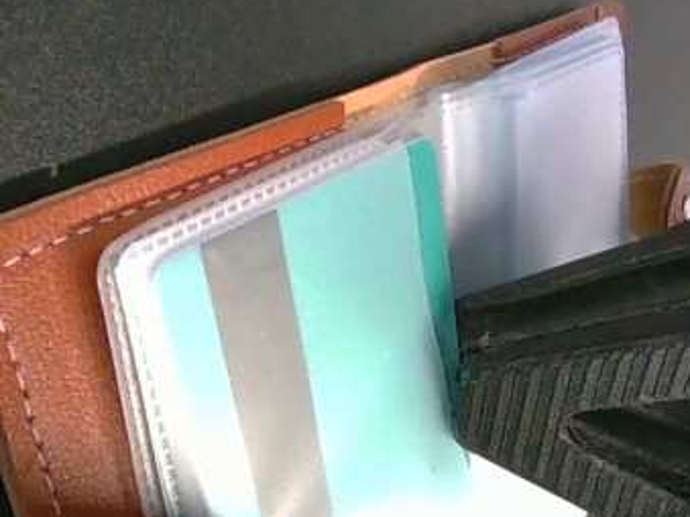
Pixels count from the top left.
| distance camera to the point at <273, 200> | 9.4 cm |
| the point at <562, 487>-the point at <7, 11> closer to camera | the point at <7, 11> |
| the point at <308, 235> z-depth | 10.0 cm |
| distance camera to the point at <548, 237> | 15.3 cm |
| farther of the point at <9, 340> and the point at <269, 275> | the point at <269, 275> |
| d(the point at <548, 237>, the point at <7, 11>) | 10.7 cm |
